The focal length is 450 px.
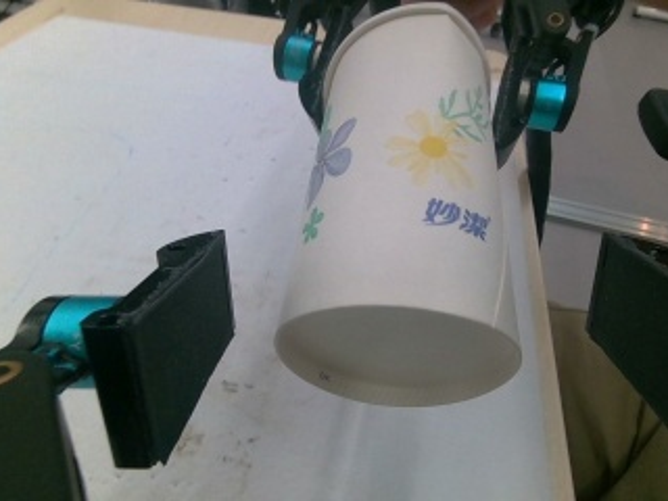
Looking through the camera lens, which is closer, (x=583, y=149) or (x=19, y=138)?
(x=19, y=138)

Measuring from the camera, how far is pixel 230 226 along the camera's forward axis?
31.4cm

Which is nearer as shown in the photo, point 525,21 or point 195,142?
point 525,21

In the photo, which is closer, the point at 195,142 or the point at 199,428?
the point at 199,428

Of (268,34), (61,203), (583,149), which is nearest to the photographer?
(61,203)

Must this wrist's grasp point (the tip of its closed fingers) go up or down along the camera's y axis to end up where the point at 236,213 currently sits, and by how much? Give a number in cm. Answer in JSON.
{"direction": "up", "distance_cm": 3.3}

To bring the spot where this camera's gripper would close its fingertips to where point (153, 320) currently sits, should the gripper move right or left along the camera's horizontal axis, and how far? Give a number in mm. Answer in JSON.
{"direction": "left", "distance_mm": 47}

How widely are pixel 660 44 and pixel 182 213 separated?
252.9cm

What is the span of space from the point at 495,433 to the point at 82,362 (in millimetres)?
206

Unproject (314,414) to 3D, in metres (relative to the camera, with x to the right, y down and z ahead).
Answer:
(-0.009, 0.082, 0.229)

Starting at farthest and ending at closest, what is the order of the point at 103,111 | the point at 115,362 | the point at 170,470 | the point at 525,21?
the point at 103,111, the point at 170,470, the point at 525,21, the point at 115,362

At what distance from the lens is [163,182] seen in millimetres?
341

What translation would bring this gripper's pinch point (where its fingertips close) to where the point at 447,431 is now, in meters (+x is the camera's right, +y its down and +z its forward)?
(0.039, 0.084, 0.111)

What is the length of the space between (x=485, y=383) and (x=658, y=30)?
2.789 meters

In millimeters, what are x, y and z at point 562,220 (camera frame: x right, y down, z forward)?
(622, -82, 1184)

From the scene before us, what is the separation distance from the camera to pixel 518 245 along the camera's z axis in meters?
0.312

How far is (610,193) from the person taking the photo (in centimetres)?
126.6

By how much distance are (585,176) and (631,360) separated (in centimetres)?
143.8

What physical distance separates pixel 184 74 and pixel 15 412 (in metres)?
0.447

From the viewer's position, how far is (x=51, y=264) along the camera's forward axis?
0.290 metres

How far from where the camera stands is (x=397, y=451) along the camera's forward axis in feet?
0.712

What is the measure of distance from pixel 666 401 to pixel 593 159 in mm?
1543

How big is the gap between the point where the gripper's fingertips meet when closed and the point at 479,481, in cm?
14.9

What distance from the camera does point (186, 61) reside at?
0.465 meters

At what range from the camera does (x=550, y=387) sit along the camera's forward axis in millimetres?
239

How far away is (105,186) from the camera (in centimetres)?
33.7

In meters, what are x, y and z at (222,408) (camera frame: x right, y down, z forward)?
(-0.055, 0.079, 0.231)
